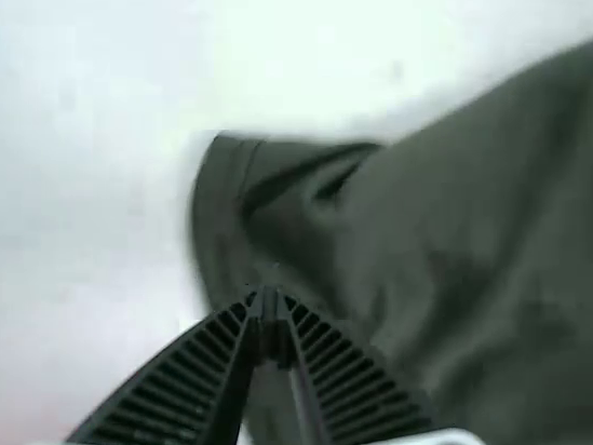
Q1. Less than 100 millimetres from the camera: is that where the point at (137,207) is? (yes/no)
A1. No.

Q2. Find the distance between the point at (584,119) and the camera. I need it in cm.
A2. 17

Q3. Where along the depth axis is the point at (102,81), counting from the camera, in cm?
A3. 19

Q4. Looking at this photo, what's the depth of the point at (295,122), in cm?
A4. 19

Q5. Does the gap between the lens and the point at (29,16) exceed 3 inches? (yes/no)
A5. Yes.

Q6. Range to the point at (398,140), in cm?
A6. 18

